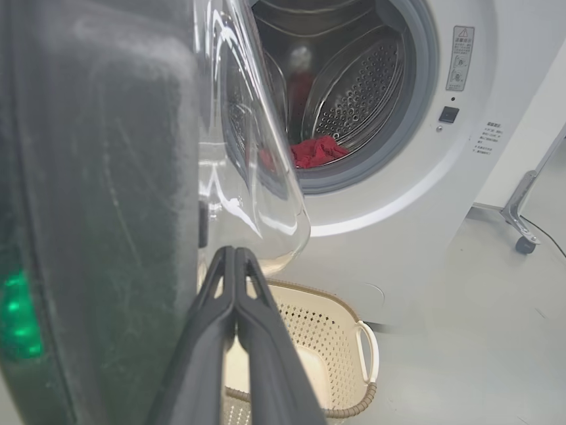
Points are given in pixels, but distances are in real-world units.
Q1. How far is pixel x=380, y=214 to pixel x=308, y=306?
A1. The 3D distance between pixel x=380, y=214 and pixel x=308, y=306 comes to 7.7 inches.

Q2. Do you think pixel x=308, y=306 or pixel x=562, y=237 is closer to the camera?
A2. Of pixel x=308, y=306 and pixel x=562, y=237, the shallower in depth is pixel x=308, y=306.

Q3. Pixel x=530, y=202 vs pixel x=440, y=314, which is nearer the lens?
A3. Of the two, pixel x=530, y=202 and pixel x=440, y=314, the one nearest the camera is pixel x=440, y=314.

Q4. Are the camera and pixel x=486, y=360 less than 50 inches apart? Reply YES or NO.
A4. YES

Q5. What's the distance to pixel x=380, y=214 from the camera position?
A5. The estimated depth of pixel x=380, y=214 from the camera is 21.5 inches.

